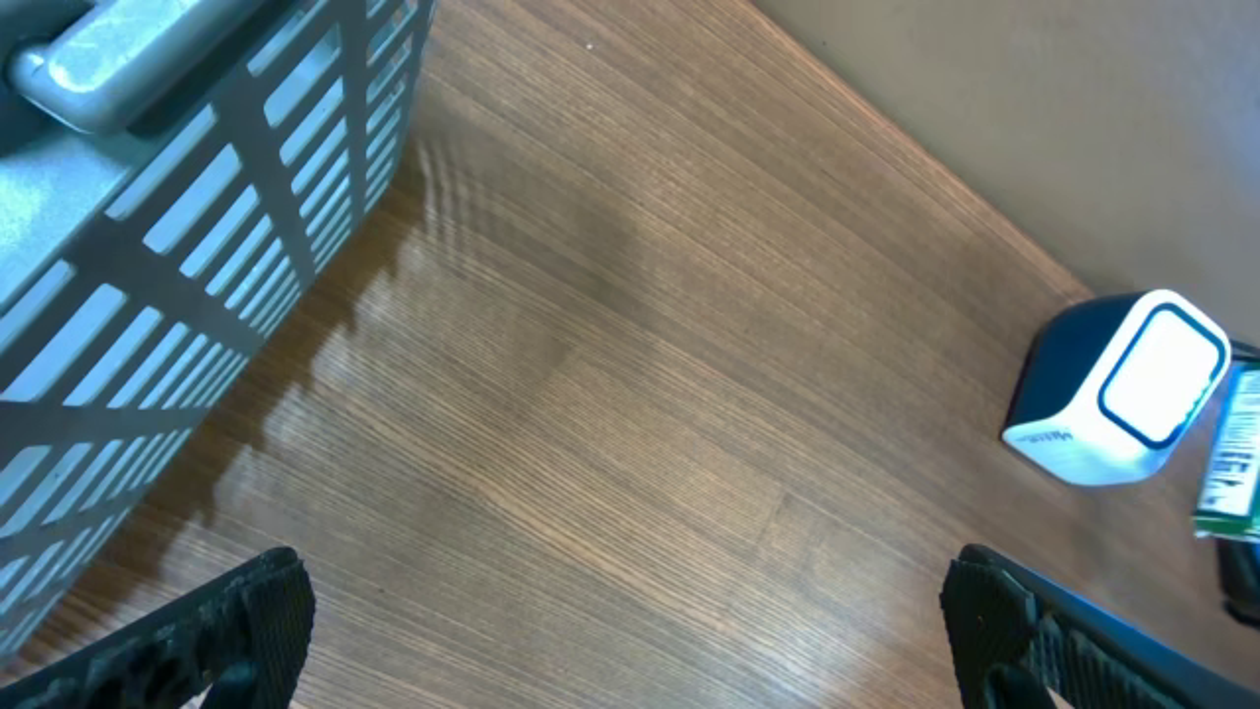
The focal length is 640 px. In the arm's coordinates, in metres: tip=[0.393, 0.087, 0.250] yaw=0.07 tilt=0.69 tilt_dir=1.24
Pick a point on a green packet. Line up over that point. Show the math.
Green packet: at (1227, 515)
Where the gripper would land: (476, 498)
Offset right in the picture ≈ 0.355 m
Offset up in the picture ≈ -0.004 m
Picture right, in the arm's axes = (cos(yaw), sin(yaw)) = (cos(0.07), sin(0.07)) = (0.998, 0.070)
Picture up, in the arm's axes = (-sin(yaw), cos(yaw)) = (-0.070, 0.998)
Move = offset right × picture right + offset up × picture up = 0.355 × (0.998, 0.070) + (-0.004) × (-0.070, 0.998) = (0.355, 0.021) m
New position = tip + move = (0.393, 0.087) + (0.355, 0.021) = (0.748, 0.108) m
Distance to move = √(0.355² + 0.021²) = 0.356 m
Lined up before moving (within 0.02 m)? 0.356 ≥ 0.02, so no
